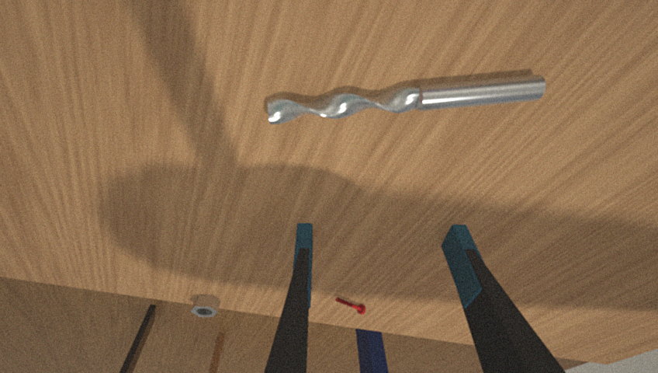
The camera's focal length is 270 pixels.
Could you estimate how far the surface at 420,137 is from the camera?
Relative to the camera, the surface at 420,137 sits at a depth of 115 mm.
How much larger is the depth of the bolt seen at 359,307 than that of the surface at 3,135?
The additional distance from the camera to the bolt seen at 359,307, beyond the surface at 3,135, is 100 mm.
The surface at 509,334 or the nut seen at 206,303, farther from camera?
Of the surface at 509,334 and the nut seen at 206,303, the more remote from the camera is the nut seen at 206,303.
Report the depth difference of the surface at 353,339 with respect to the surface at 447,34.
The distance from the camera to the surface at 353,339 minus the distance to the surface at 447,34 comes out to 2432 mm.
Find the depth of the surface at 508,259.
The surface at 508,259 sits 180 mm from the camera.
